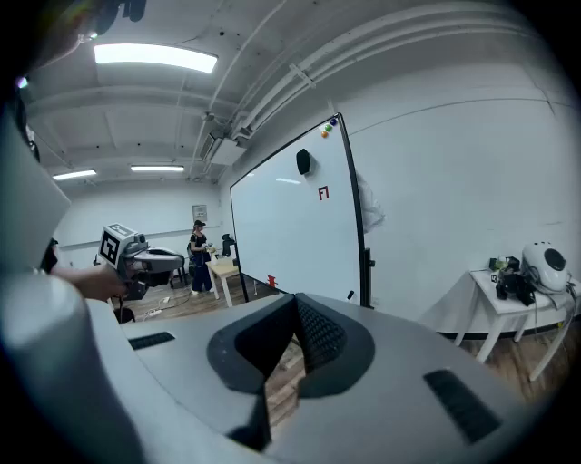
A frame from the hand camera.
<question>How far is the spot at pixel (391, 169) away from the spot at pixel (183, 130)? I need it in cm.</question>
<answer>357.9 cm</answer>
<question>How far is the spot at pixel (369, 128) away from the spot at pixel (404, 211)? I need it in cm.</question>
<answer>92.3 cm</answer>
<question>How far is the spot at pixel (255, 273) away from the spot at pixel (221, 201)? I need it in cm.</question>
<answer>407.8 cm</answer>
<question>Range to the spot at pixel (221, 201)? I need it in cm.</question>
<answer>432.3 cm</answer>
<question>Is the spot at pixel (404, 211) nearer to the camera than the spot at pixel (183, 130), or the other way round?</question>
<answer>the spot at pixel (404, 211)</answer>
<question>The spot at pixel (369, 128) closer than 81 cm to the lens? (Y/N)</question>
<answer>N</answer>
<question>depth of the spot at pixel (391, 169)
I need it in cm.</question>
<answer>106.4 cm</answer>
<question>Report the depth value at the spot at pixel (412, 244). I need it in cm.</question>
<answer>101.1 cm</answer>
